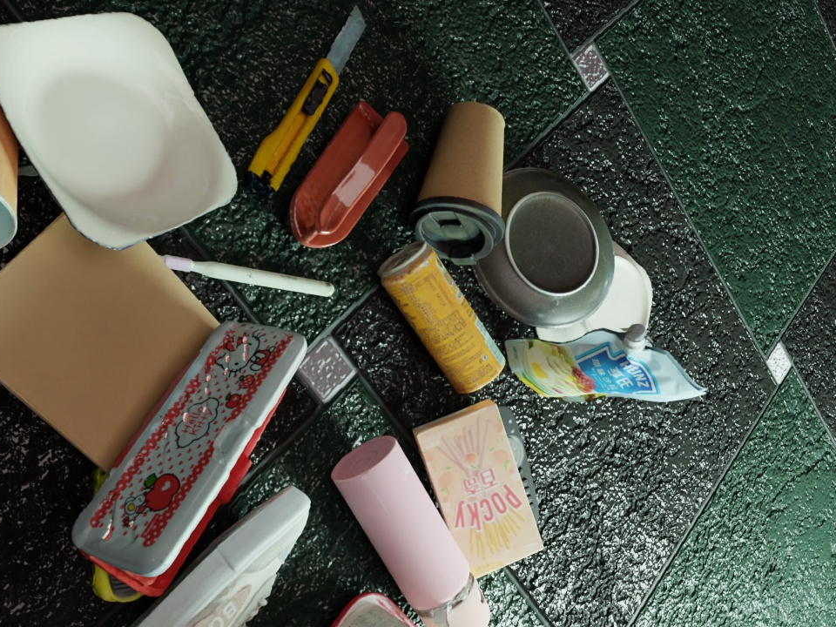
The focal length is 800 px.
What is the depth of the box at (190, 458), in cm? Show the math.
Opposite edges: (285, 330), (109, 577)
Real size across the line of sight ≈ 21.8 cm
Apparent size = √((285 − 109)² + (577 − 330)²) = 303 px
Distance = focal length × real size / apparent size = 800 × 21.8 / 303 = 57.6 cm
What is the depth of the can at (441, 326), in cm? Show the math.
Opposite edges: (395, 252), (485, 385)
Real size across the line of sight ≈ 15.3 cm
Apparent size = √((485 − 395)² + (385 − 252)²) = 161 px
Distance = focal length × real size / apparent size = 800 × 15.3 / 161 = 76.0 cm
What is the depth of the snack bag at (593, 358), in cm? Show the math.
Opposite edges: (505, 342), (706, 391)
Real size across the line of sight ≈ 20.2 cm
Apparent size = √((706 − 505)² + (391 − 342)²) = 207 px
Distance = focal length × real size / apparent size = 800 × 20.2 / 207 = 78.1 cm
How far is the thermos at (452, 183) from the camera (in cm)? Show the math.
Opposite edges: (461, 101), (460, 265)
Real size across the line of sight ≈ 15.9 cm
Apparent size = √((461 − 460)² + (265 − 101)²) = 164 px
Distance = focal length × real size / apparent size = 800 × 15.9 / 164 = 77.6 cm
